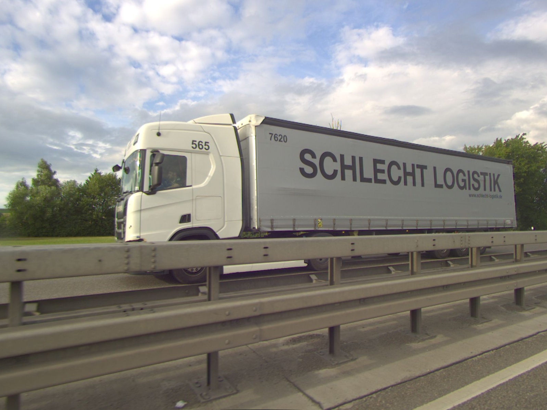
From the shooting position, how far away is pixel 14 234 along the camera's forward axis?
61.0 m

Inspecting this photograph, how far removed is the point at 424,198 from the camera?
12181mm

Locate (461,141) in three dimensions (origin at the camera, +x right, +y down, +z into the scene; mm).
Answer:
(19982, -6487, 36534)

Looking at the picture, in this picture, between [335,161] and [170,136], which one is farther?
[335,161]

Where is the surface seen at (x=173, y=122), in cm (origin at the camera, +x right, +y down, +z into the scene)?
(-227, -179, 755)

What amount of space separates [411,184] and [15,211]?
73.2 meters

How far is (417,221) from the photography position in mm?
11933

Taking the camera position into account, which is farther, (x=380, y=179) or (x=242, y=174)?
(x=380, y=179)

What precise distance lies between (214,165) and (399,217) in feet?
22.0

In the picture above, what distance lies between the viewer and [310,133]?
9553mm

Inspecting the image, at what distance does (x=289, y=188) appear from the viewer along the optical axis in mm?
8939

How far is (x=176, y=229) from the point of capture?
7327 mm

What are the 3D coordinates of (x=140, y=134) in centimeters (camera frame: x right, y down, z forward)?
(-290, -148, 726)

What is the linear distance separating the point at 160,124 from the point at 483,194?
13.6 metres

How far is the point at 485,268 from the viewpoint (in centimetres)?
433

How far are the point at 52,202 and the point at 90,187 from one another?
7402mm

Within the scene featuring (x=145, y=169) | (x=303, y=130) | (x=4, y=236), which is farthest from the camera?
(x=4, y=236)

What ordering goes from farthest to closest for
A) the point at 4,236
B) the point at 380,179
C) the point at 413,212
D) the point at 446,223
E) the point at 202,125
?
the point at 4,236
the point at 446,223
the point at 413,212
the point at 380,179
the point at 202,125

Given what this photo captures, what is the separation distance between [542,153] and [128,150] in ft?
138

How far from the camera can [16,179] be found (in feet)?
210

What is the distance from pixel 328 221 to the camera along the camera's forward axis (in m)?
9.61

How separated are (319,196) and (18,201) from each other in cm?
6902

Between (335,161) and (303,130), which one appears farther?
(335,161)
